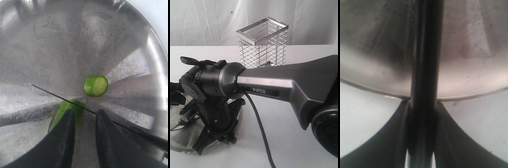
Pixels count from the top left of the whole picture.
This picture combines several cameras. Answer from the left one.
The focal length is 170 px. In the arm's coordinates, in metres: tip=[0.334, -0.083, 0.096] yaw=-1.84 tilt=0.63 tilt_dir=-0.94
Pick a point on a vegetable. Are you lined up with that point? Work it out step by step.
Vegetable: at (96, 85)
Spot straight below the gripper: (61, 114)
Error right in the image ≈ 0.034 m
Error up in the image ≈ 0.028 m
Image right, in the arm's axes = (cos(yaw), sin(yaw)) = (cos(-1.84), sin(-1.84)) = (-0.266, -0.964)
Image up, in the arm's axes = (-sin(yaw), cos(yaw)) = (0.964, -0.266)
Move = error right * image right + error up * image up = 0.034 * (-0.266, -0.964) + 0.028 * (0.964, -0.266) = (0.018, -0.040) m
Target = tip + move = (0.334, -0.083) + (0.018, -0.040) = (0.352, -0.123) m
Length of the move = sqrt(0.018^2 + (-0.040)^2) = 0.044 m
Lined up (within 0.02 m)? 0.044 >= 0.02, so no
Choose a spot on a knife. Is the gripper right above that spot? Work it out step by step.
Knife: at (59, 97)
Spot straight below the gripper: (61, 114)
Error right in the image ≈ -0.003 m
Error up in the image ≈ 0.017 m
Image right, in the arm's axes = (cos(yaw), sin(yaw)) = (cos(-1.84), sin(-1.84)) = (-0.266, -0.964)
Image up, in the arm's axes = (-sin(yaw), cos(yaw)) = (0.964, -0.266)
Move = error right * image right + error up * image up = -0.003 * (-0.266, -0.964) + 0.017 * (0.964, -0.266) = (0.017, -0.002) m
Target = tip + move = (0.334, -0.083) + (0.017, -0.002) = (0.351, -0.085) m
Length of the move = sqrt(0.017^2 + (-0.002)^2) = 0.017 m
Lined up (within 0.02 m)? 0.017 < 0.02, so yes
